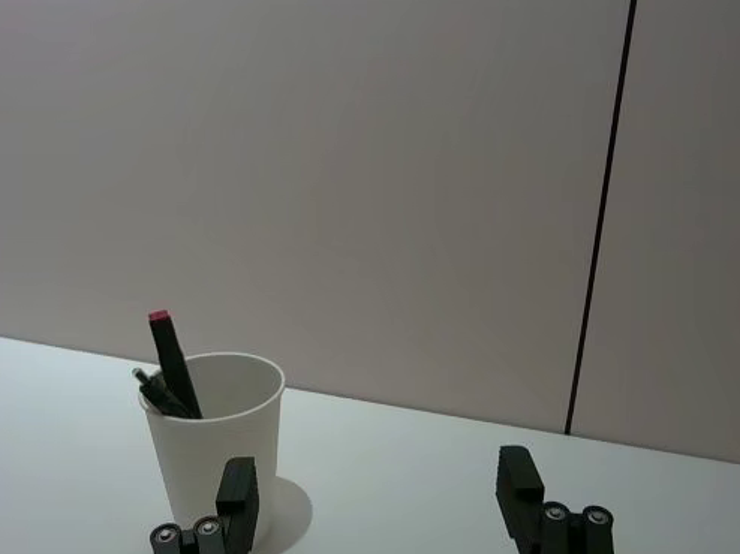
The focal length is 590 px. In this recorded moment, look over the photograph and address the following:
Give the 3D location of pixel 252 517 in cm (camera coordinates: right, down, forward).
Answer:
(-3.0, 6.2, 15.0)

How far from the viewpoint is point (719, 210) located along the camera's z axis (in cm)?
42.8

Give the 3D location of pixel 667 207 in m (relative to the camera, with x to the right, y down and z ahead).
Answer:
(0.220, -0.051, 0.438)

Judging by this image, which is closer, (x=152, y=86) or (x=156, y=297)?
(x=152, y=86)

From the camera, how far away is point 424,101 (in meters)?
0.47

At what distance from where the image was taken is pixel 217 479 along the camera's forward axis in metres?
0.34

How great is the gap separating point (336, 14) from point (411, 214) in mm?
168

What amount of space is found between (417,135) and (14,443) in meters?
0.42

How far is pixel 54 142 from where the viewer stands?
573 mm

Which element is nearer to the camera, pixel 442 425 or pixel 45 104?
pixel 442 425

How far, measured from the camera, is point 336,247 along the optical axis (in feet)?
1.73

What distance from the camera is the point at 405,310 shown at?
0.53 metres

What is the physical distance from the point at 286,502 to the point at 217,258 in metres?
0.24

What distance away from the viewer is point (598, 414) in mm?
504

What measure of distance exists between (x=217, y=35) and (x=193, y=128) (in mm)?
82

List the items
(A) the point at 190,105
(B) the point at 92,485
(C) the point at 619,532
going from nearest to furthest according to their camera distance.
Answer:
(C) the point at 619,532, (B) the point at 92,485, (A) the point at 190,105

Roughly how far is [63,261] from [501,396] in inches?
18.36

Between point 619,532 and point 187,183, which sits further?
point 187,183

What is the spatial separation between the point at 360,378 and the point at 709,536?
304 millimetres

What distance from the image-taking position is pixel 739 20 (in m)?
0.39

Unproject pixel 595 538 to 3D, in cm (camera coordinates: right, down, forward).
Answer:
(5.2, 6.0, 13.4)

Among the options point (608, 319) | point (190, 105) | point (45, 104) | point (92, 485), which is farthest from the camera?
point (45, 104)

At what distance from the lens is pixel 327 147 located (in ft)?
1.64
